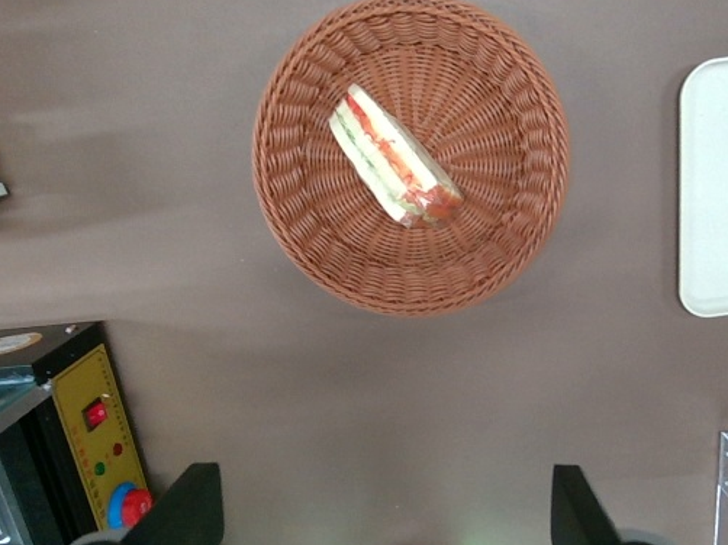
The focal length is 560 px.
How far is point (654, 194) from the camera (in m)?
0.583
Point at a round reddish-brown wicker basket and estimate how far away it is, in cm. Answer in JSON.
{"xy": [437, 61], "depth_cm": 52.9}
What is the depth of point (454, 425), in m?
0.666
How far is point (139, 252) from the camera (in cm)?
60.0
